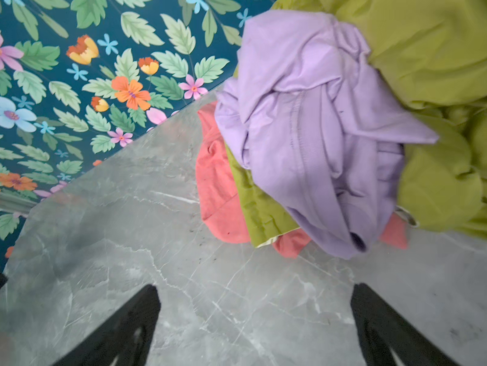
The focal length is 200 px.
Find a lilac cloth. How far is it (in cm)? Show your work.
Pixel: (316, 126)
Endpoints: (245, 27), (390, 214)
Apparent span = √((390 − 245)² + (214 − 27)²) = 237 px
True span ≈ 19.7 cm
Depth = focal length × true span ÷ apparent span = 200 × 19.7 ÷ 237 = 16.6 cm
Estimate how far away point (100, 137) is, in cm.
53.6
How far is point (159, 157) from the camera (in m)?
0.431
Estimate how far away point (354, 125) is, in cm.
15.8
